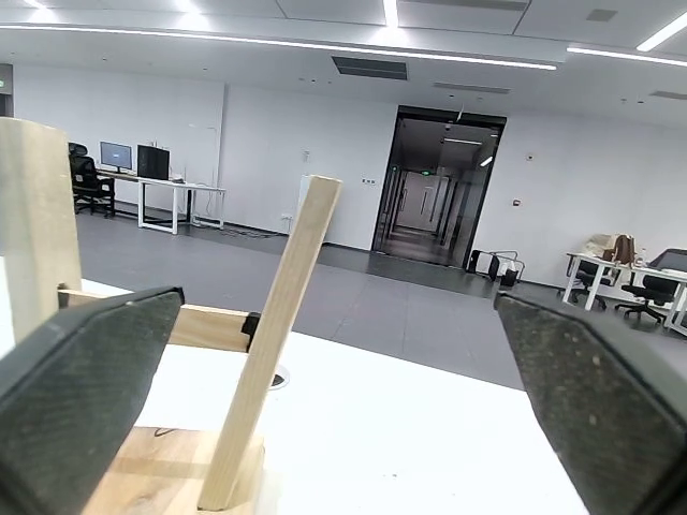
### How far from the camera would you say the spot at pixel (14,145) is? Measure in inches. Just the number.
6.5

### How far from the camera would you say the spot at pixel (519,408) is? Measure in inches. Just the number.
16.2

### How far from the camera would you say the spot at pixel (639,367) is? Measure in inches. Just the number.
2.0

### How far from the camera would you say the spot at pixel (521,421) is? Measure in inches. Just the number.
15.1

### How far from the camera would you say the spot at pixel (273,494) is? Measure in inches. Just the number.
9.4

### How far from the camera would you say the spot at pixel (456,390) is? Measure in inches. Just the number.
16.9

